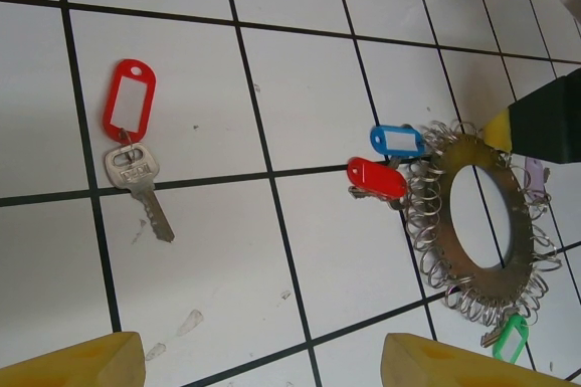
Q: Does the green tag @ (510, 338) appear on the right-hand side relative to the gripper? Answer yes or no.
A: Yes
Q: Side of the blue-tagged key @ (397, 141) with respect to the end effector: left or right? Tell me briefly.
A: right
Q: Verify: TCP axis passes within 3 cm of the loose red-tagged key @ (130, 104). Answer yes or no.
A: No
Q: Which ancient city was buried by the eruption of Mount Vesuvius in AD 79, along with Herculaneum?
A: Pompeii
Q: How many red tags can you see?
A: I can see two red tags.
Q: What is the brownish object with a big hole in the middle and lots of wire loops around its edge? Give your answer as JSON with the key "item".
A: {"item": "large metal ring for holding keys"}
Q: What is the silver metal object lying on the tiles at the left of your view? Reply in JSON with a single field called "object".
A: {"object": "key"}
